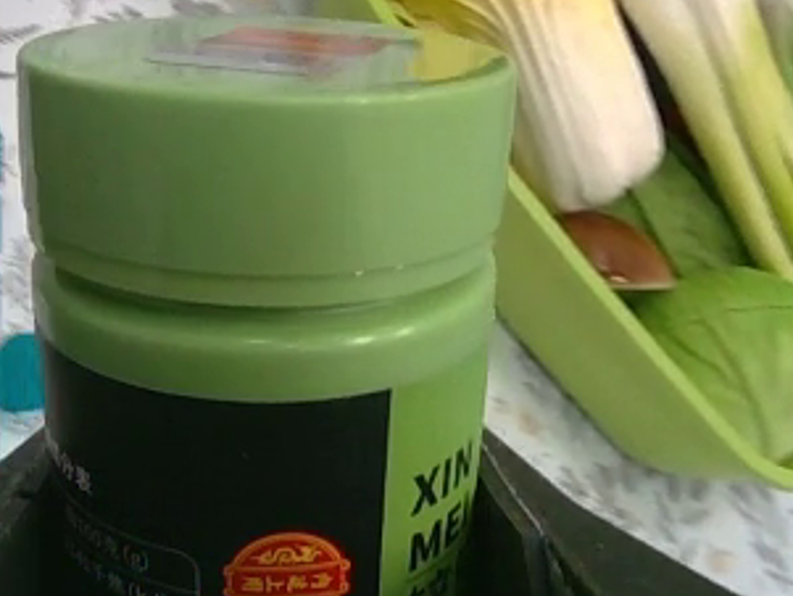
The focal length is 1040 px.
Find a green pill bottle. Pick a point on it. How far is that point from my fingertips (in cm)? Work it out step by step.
Where the fingertips would meet: at (268, 443), depth ≈ 14.9 cm
Green pill bottle: at (262, 199), depth ≈ 8.5 cm
Ahead = object depth - fingertip depth = 8.5 - 14.9 = -6.4 cm
Right of the fingertips ≈ 0.0 cm
Down from the fingertips ≈ -2.8 cm
Distance = √(ahead² + right² + down²) = √((-6.4)² + 0.0² + (-2.8)²) = 7.0 cm
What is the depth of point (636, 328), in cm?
43.1
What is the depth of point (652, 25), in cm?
47.1
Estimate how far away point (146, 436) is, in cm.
9.6
